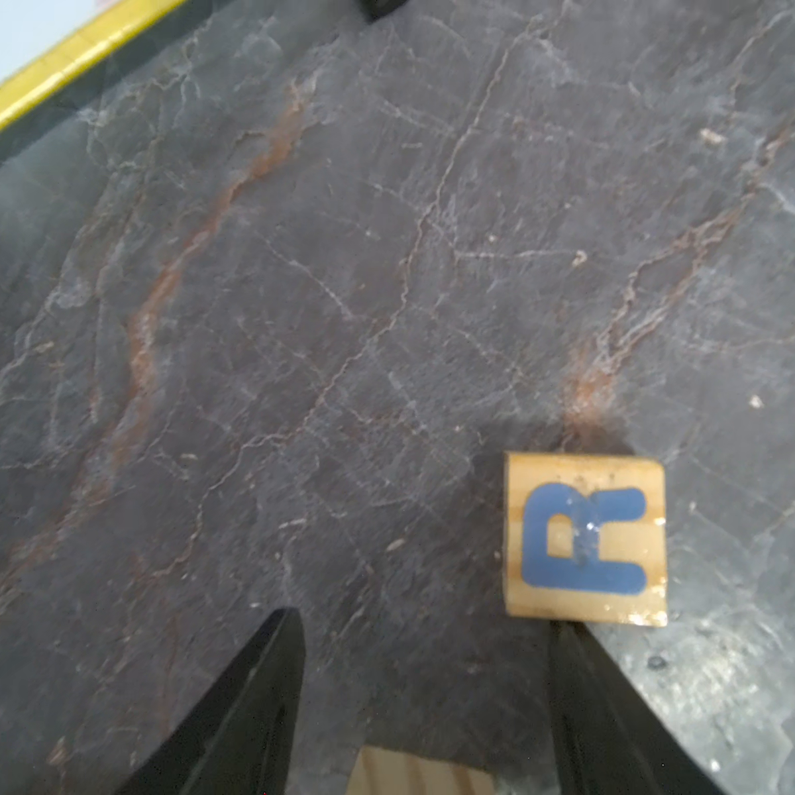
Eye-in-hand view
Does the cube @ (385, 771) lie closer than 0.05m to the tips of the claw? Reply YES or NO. YES
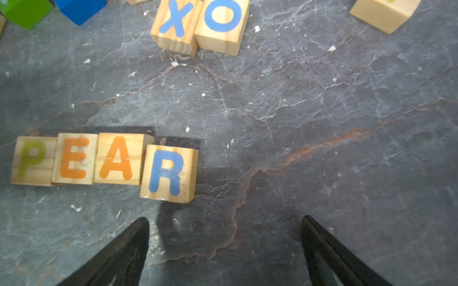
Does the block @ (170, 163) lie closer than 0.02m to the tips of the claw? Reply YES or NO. NO
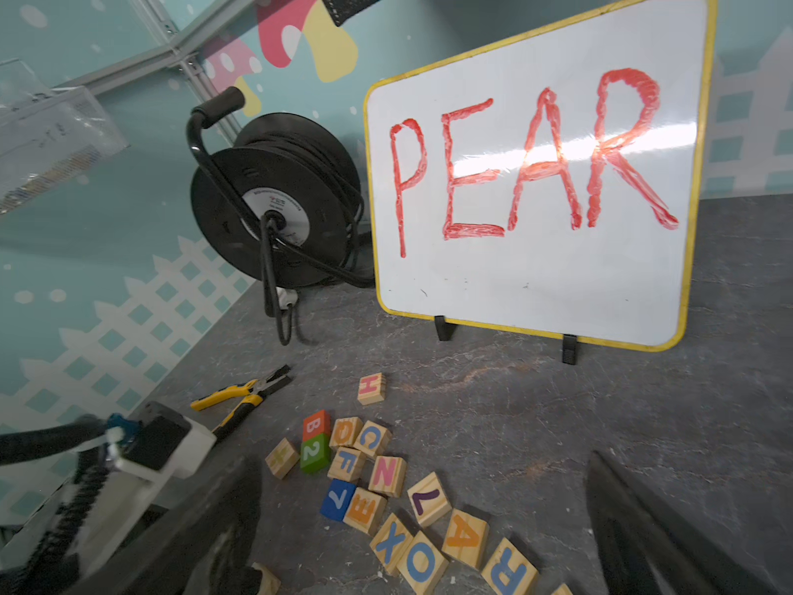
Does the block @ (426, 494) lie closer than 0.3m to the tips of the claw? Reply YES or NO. YES
